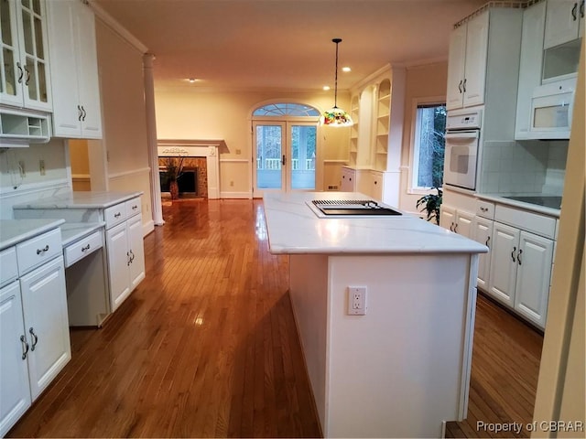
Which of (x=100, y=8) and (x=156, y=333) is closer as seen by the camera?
(x=156, y=333)

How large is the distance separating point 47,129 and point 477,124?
3309 millimetres

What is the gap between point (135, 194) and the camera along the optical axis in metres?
3.32

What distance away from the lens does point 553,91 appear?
9.53 ft

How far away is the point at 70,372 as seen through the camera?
7.39 feet

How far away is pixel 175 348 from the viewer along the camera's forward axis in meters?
2.52

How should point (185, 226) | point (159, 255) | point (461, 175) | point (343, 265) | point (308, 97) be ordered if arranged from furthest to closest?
point (308, 97), point (185, 226), point (159, 255), point (461, 175), point (343, 265)

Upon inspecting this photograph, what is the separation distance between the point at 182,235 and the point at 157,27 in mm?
2735

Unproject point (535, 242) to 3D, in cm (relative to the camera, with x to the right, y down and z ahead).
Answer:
(164, 16, 264)

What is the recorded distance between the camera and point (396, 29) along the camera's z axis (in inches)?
182

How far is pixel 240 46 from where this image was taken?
17.5 ft

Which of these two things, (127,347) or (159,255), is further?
(159,255)

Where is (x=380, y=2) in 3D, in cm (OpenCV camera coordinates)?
(84, -209, 376)

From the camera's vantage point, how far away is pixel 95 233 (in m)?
2.64

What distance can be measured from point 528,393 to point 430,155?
526cm

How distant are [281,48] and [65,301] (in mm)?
4427

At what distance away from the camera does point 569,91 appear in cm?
274

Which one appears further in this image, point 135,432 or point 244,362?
point 244,362

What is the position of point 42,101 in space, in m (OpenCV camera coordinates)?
(-1.64, -0.77, 2.56)

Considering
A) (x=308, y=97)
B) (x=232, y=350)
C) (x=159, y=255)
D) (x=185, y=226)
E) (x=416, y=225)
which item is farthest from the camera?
(x=308, y=97)

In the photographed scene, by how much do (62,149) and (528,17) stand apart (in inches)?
154

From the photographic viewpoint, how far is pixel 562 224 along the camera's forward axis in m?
0.61

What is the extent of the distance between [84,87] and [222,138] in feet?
21.1
